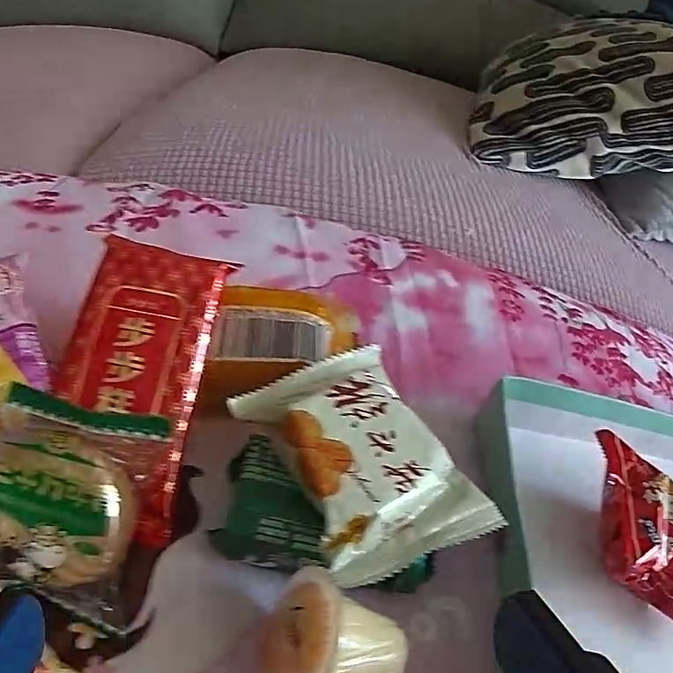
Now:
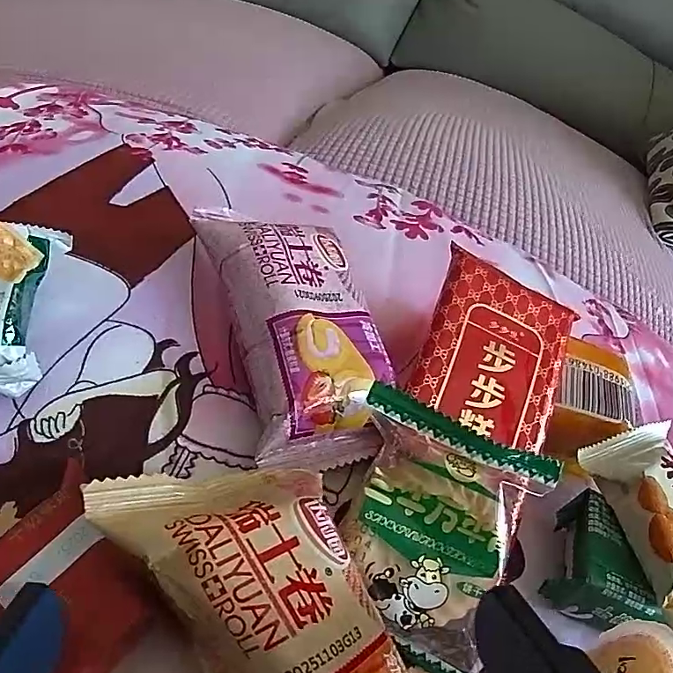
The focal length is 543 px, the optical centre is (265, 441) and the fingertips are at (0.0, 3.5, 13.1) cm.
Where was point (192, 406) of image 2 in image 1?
out of view
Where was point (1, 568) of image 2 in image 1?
out of view
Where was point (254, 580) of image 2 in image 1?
out of view
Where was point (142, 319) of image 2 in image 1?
out of view
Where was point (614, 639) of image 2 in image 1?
[290, 589]
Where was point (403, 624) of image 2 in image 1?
[36, 583]
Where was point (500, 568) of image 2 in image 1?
[112, 526]
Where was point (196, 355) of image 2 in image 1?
out of view
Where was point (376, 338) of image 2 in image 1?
[32, 344]
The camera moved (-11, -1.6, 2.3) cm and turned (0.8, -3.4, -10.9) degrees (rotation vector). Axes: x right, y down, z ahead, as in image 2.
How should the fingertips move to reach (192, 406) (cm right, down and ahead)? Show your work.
Match in image 1: out of view, so can't triangulate
Estimated depth ≈ 17.8 cm
Right of the camera = (x − centre x) × depth ÷ focal length = (192 − 265) × 17.8 ÷ 543 = -2.4 cm
Down from the camera = (y − centre y) × depth ÷ focal length = (406 − 441) × 17.8 ÷ 543 = -1.1 cm
From the fingertips = (right, down, depth) − fingertips = (-2.4, -1.1, 17.8) − (0.0, 3.5, 13.1) = (-2.4, -4.6, 4.7) cm
Would closing now pinch that exact spot? no
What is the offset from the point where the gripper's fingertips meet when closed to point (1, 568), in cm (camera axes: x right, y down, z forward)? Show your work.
Match in image 1: out of view, so can't triangulate
Estimated depth ≈ 11.7 cm
Right of the camera ≈ -6.4 cm
Down from the camera ≈ 3.0 cm
From the fingertips = (right, down, depth) − fingertips = (-6.4, 3.0, 11.7) − (0.0, 3.5, 13.1) = (-6.4, -0.5, -1.4) cm
Would closing now pinch that exact spot? no
